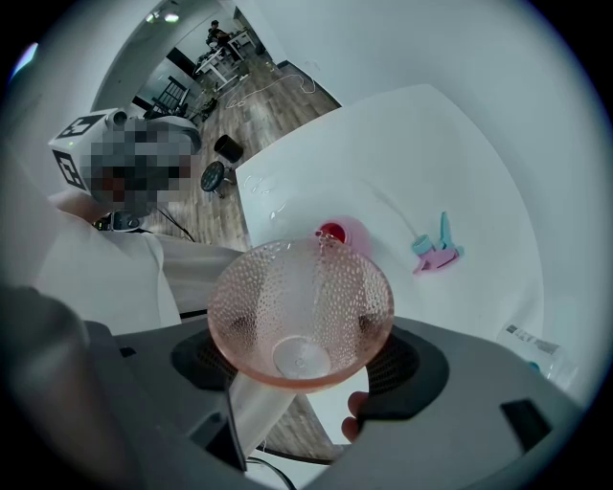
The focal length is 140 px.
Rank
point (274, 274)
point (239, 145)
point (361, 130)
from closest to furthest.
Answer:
point (274, 274) < point (361, 130) < point (239, 145)

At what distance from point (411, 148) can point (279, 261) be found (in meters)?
0.326

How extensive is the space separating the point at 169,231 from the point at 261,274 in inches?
114.16

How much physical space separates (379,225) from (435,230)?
9.7cm

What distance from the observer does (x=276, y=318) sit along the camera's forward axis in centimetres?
7.8

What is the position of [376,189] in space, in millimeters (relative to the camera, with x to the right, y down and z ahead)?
(133, -97, 236)

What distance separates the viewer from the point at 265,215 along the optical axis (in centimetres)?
30.9

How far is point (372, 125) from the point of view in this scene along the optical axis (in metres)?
0.245

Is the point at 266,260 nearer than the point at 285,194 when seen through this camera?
Yes

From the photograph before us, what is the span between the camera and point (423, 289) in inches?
7.65

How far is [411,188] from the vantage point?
0.214 m

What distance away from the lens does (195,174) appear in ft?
5.937

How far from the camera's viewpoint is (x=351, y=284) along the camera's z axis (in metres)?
0.075

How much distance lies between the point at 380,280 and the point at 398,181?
0.791 feet

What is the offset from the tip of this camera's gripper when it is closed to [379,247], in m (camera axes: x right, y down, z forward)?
(0.136, -0.047, 0.121)

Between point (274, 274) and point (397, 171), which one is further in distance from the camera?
point (397, 171)

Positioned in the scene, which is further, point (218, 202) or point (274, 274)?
point (218, 202)

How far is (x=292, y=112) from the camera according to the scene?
1.287 metres

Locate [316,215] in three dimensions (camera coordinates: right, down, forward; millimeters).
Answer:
(26, -53, 272)

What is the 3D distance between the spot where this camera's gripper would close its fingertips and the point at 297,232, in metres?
0.190

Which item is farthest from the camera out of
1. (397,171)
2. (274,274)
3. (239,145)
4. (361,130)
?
(239,145)

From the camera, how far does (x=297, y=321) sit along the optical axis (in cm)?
7.7

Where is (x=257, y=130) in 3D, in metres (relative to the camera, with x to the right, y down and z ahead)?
(-0.548, -1.357, 1.443)

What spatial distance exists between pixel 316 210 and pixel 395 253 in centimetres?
16.0

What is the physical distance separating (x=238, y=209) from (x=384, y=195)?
1431mm

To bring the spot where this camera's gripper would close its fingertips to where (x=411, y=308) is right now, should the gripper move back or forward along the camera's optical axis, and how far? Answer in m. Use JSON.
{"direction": "forward", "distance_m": 0.092}

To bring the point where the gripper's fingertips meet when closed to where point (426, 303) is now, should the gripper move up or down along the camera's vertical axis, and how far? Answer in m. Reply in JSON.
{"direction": "down", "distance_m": 0.048}
